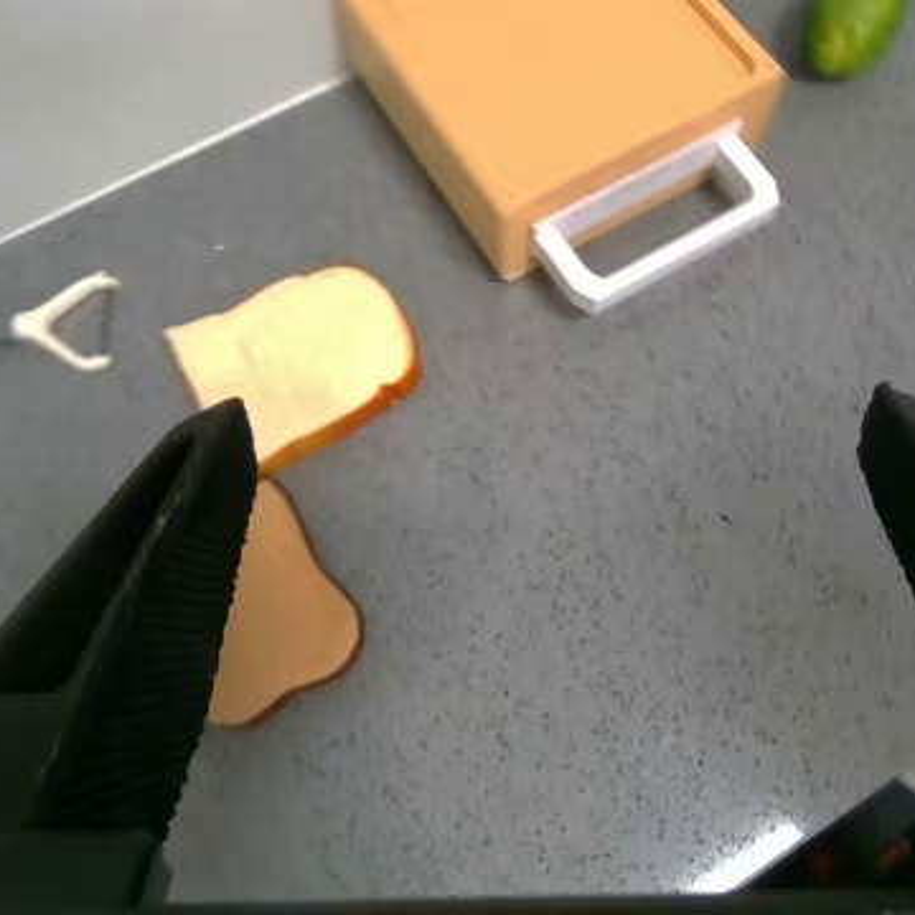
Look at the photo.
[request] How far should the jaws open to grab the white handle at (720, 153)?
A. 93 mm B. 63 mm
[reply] B
